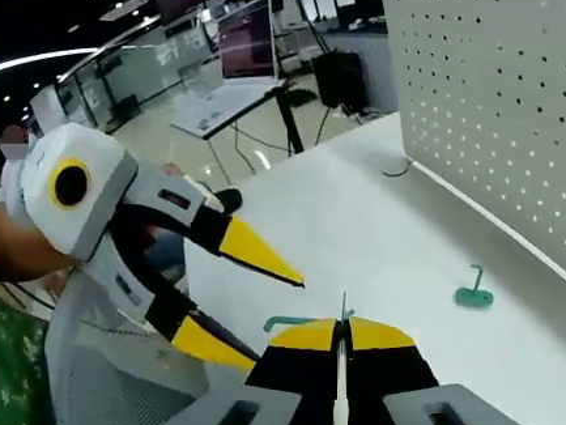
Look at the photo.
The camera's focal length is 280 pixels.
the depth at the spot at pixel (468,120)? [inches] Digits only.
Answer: 10.3
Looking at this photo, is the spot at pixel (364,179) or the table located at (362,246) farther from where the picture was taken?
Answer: spot at pixel (364,179)
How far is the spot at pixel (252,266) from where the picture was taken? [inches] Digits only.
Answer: 5.5
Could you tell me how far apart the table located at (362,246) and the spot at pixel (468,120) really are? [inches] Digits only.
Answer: 8.4
